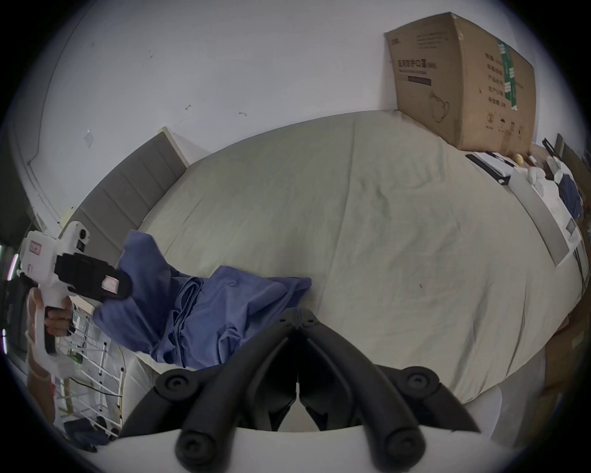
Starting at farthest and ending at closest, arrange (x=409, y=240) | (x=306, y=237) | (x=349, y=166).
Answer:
(x=349, y=166), (x=306, y=237), (x=409, y=240)

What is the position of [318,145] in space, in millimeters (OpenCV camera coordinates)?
(82, -319, 559)

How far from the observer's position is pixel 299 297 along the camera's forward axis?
0.776ft

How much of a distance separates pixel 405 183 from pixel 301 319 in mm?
371

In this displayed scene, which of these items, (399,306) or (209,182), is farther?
(209,182)

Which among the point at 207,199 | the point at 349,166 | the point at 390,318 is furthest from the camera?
the point at 207,199

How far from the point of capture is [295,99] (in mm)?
794

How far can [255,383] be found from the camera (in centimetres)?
4.6

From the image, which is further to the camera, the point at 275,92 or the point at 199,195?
the point at 275,92

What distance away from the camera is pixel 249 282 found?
0.26 meters

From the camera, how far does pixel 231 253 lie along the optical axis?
1.115 ft

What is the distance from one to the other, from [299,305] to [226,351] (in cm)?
12.1

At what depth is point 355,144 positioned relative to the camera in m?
0.50

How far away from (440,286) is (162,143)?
4.879ft

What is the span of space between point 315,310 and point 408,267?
0.15 metres

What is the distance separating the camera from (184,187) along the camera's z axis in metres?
0.76

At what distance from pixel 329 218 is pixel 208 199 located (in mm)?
428

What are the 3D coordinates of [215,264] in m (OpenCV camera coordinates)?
(-0.165, 0.057, 0.334)

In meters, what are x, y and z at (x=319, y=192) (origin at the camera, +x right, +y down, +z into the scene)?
(0.054, -0.100, 0.381)

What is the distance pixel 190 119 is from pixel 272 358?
135.9 centimetres

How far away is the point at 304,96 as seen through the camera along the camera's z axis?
77.7 cm

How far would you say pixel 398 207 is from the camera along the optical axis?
0.29m

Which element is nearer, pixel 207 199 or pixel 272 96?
pixel 207 199
